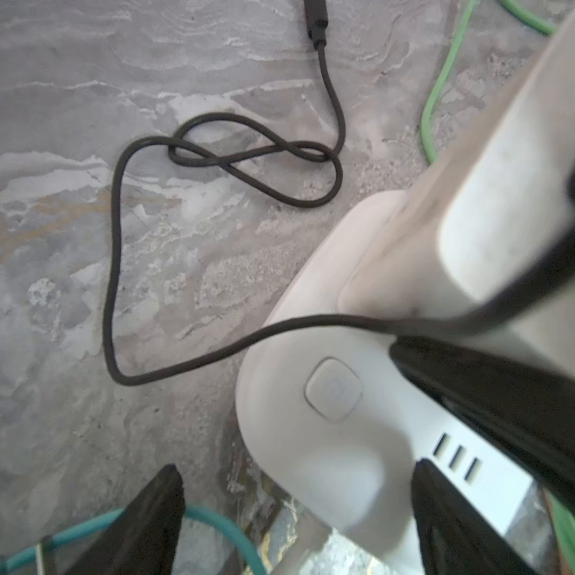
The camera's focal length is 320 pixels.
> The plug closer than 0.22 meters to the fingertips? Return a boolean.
True
